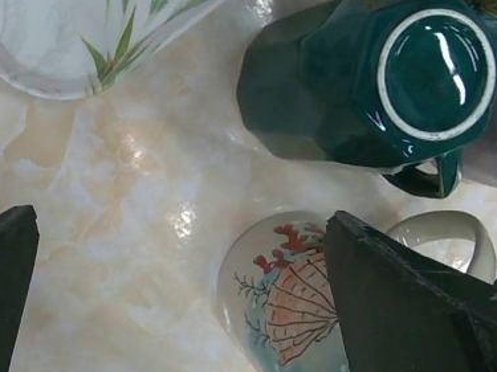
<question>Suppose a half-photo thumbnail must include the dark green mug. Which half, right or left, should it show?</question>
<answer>right</answer>
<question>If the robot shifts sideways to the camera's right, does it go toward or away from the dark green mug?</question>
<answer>toward</answer>
